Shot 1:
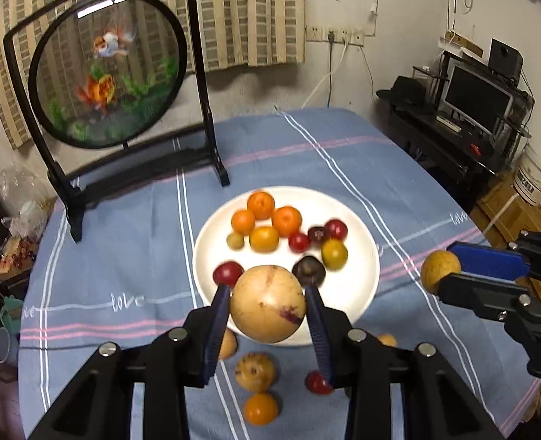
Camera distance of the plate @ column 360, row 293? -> About 28.8 cm.
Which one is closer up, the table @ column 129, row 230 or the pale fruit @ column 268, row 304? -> The pale fruit.
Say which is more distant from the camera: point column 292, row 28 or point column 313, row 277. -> Point column 292, row 28.
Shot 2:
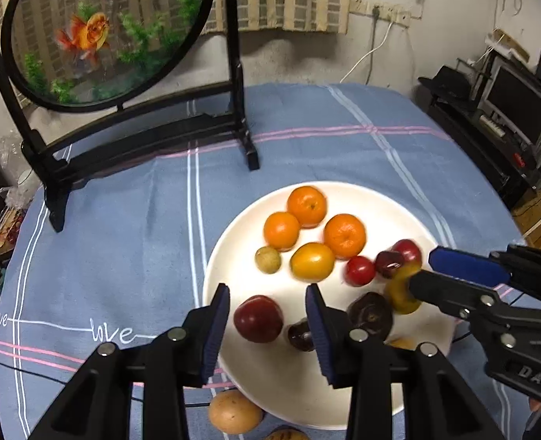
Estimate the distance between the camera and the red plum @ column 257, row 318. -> About 17.4 cm.
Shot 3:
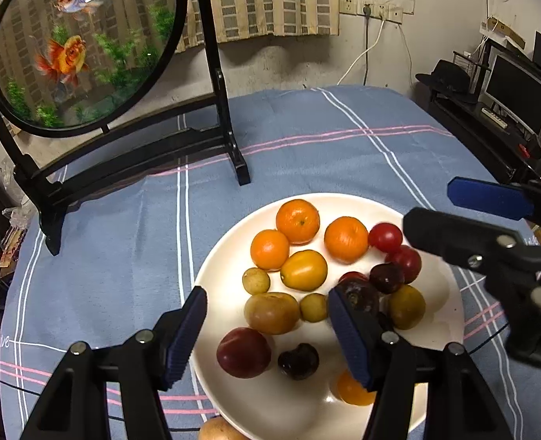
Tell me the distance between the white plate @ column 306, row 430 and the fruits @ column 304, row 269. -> About 13.9 cm.
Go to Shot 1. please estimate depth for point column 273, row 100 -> About 108.6 cm.
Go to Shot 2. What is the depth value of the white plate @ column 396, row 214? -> About 25.7 cm.
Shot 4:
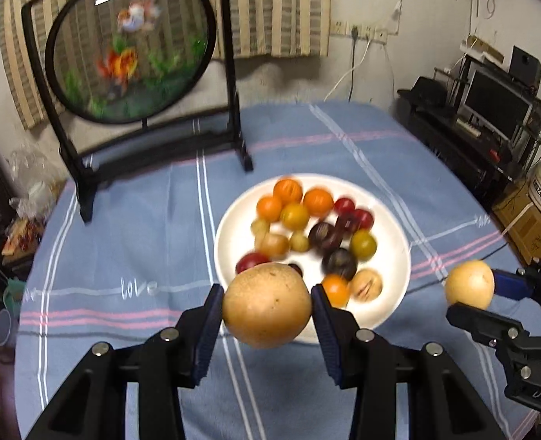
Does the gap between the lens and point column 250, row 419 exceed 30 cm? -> Nope.
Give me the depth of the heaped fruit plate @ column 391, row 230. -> About 31.5 cm.
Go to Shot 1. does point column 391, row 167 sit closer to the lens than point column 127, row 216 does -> Nope.
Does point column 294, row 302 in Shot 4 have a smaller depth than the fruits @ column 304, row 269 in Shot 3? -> Yep.
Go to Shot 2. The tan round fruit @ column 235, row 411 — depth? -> About 14.3 cm.
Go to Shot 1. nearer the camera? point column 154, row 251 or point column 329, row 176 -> Point column 154, row 251.
